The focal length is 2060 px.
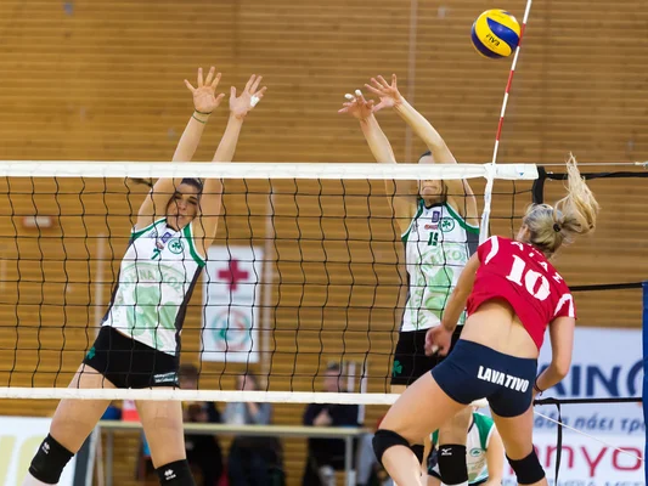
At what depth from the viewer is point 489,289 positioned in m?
9.42

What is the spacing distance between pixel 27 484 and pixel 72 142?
35.6 feet

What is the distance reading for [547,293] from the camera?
957cm

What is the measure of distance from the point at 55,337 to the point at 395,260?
3.65m

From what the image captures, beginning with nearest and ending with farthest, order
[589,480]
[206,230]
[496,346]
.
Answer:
[496,346]
[206,230]
[589,480]

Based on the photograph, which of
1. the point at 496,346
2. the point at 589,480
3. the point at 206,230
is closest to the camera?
the point at 496,346

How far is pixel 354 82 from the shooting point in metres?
21.5

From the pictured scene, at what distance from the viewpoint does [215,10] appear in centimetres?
2176

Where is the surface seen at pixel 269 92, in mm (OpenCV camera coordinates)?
(-575, -1578, 21628)

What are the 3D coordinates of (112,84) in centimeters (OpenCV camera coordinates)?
(-224, -168, 2174)

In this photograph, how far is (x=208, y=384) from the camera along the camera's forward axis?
69.0 ft

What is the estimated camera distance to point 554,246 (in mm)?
9940

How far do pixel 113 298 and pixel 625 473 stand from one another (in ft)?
27.7

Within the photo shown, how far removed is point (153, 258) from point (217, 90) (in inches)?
390

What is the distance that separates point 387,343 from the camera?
20.8m

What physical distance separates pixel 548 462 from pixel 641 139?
160 inches

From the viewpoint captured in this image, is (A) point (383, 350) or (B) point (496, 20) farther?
(A) point (383, 350)

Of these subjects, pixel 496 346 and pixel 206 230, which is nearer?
pixel 496 346

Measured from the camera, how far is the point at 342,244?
21.4 m

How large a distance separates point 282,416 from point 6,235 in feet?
11.5

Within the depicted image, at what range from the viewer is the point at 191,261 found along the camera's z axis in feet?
37.8

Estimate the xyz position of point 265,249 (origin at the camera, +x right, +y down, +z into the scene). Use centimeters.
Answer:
(-60, 7, 2119)

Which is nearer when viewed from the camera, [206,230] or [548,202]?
[206,230]
